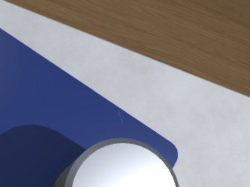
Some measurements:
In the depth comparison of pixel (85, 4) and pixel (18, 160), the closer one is pixel (18, 160).
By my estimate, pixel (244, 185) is 36 centimeters from the camera.
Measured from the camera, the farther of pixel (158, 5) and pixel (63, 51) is pixel (158, 5).
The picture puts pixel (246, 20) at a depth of 131 centimeters.
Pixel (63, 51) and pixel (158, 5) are 92 centimeters apart.
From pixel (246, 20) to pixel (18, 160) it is 116 centimeters.
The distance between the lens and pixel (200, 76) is 119 centimeters.
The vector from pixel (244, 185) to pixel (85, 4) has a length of 91 centimeters.
